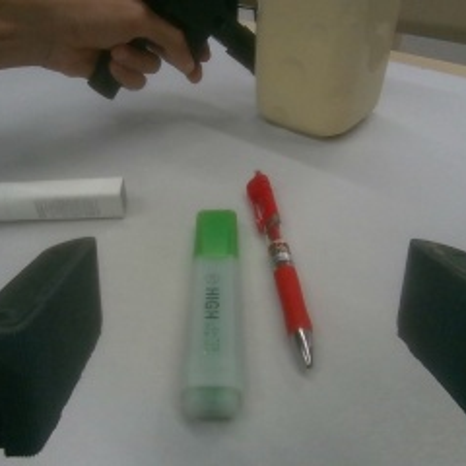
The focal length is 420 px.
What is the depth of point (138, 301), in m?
0.21
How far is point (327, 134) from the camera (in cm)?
32.1
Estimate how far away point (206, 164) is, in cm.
31.2
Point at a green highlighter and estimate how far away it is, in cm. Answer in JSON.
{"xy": [214, 311], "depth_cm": 19.0}
